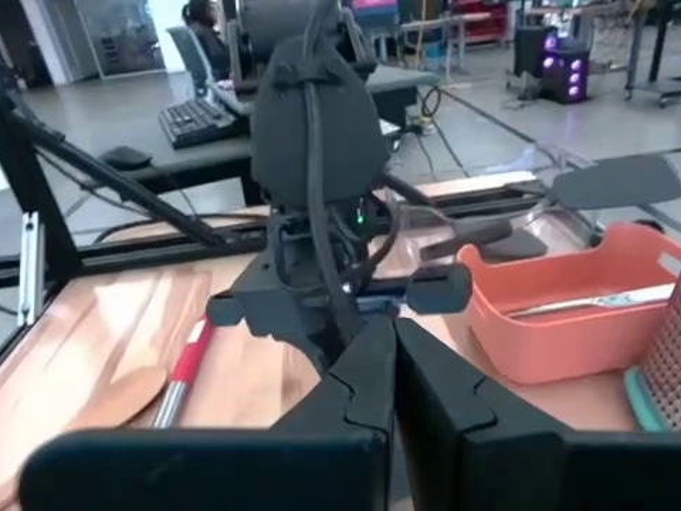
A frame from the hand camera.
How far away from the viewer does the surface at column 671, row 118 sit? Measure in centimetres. The surface at column 671, row 118 sits about 356.3 centimetres away.
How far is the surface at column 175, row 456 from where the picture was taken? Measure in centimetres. 3.5 centimetres from the camera.
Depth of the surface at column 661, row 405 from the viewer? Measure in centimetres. About 32.8 centimetres.
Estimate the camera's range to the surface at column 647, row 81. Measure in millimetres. Roughly 4151 millimetres from the viewpoint.
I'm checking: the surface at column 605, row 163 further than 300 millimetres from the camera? Yes
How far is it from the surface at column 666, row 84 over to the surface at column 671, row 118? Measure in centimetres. 76.1 centimetres
